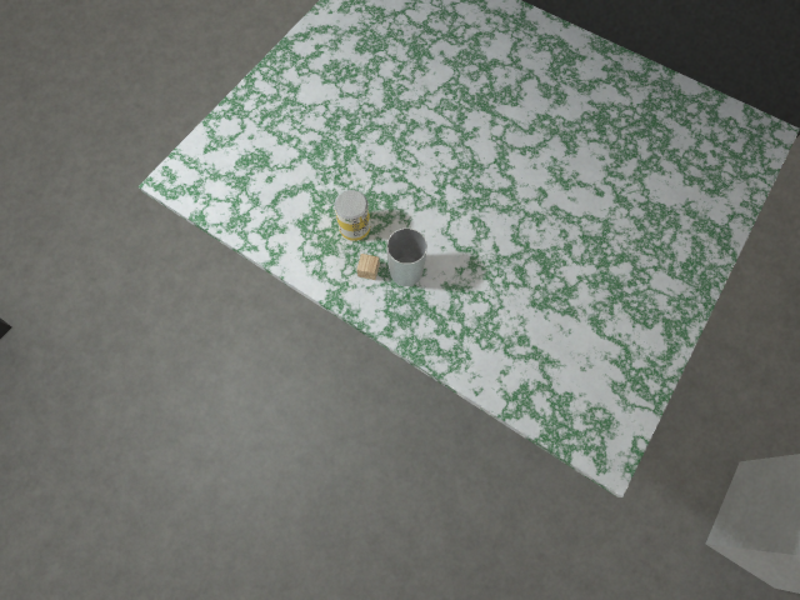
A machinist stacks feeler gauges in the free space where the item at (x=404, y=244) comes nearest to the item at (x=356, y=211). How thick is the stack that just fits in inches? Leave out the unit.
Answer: 3.4
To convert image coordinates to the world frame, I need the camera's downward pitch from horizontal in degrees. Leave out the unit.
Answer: 69
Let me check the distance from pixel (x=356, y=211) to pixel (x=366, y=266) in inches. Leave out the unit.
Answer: 4.8
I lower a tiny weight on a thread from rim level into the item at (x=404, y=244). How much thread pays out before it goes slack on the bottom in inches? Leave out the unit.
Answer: 5.0
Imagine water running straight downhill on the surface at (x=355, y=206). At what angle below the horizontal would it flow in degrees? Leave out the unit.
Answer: 1
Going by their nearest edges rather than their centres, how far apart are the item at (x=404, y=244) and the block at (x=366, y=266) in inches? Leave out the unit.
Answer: 0.9
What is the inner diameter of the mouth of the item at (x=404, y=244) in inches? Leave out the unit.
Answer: 3.2
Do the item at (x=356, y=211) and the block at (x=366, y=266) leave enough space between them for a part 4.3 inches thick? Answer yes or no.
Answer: No.
